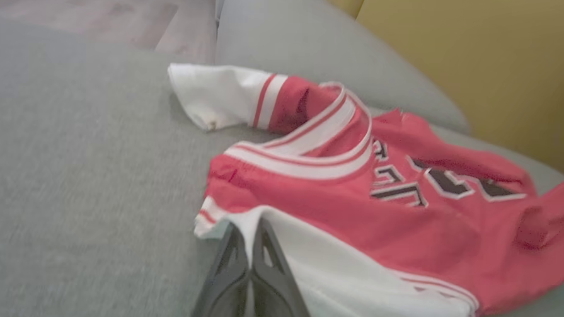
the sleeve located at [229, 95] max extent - 12.2 cm
